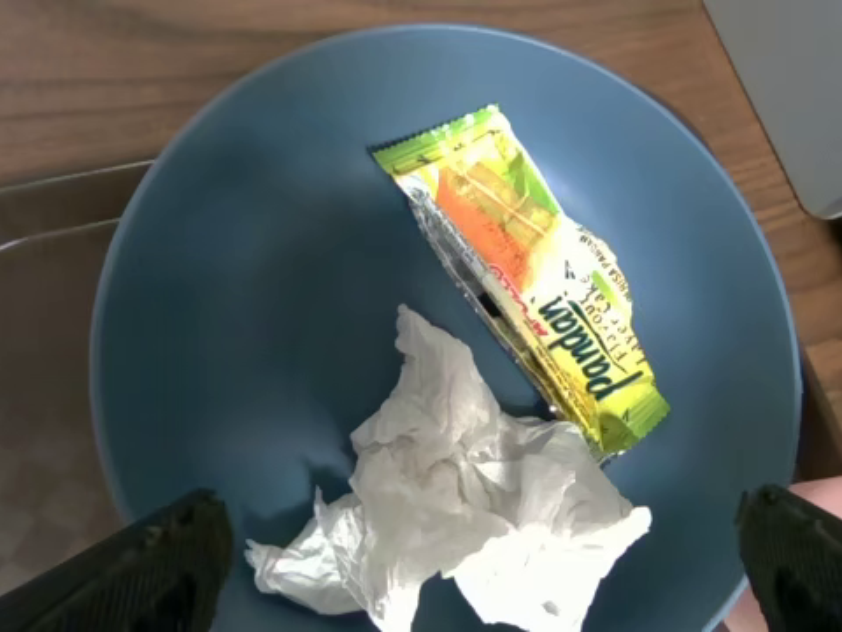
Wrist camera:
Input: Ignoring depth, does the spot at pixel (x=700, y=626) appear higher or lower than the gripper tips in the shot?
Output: The spot at pixel (x=700, y=626) is lower in the shot.
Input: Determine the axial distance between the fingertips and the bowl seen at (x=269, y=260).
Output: 0.106 meters in the pointing direction.
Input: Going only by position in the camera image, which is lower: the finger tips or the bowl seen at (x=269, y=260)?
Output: In the camera image, the finger tips appear lower than the bowl seen at (x=269, y=260).
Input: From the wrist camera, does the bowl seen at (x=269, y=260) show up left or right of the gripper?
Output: Easy: left.
